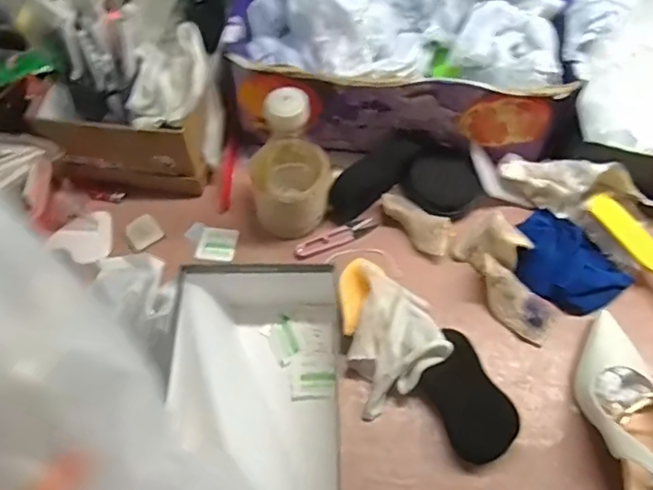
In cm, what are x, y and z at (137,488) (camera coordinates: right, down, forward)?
(-9.9, 12.8, 29.6)

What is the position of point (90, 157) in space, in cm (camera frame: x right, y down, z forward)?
(-28.5, -10.6, 68.0)

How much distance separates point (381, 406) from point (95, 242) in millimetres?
378

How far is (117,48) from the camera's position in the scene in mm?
672

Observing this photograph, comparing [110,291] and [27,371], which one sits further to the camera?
[110,291]

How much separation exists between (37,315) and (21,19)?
51.9 centimetres

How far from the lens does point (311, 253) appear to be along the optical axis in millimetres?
657

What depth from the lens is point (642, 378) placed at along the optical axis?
1.801ft

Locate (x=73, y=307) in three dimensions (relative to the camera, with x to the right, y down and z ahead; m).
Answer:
(-0.135, 0.034, 0.303)

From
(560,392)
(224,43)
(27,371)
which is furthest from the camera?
(224,43)

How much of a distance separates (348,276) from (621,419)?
0.29 metres

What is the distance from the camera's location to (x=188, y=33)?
643mm

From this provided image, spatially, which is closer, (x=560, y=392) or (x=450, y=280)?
(x=560, y=392)

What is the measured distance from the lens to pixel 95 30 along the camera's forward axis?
2.179 feet

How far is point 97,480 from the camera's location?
0.966 ft

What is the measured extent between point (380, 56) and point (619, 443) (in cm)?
48.5

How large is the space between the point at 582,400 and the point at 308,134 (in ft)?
1.41

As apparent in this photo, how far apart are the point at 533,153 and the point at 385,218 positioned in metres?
0.20

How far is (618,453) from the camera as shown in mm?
502

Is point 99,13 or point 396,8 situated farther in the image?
point 396,8

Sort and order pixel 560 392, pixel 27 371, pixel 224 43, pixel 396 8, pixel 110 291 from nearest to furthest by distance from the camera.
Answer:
pixel 27 371 < pixel 110 291 < pixel 560 392 < pixel 224 43 < pixel 396 8

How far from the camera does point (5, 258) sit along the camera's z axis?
0.32 metres

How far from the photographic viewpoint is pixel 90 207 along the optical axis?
0.70 metres
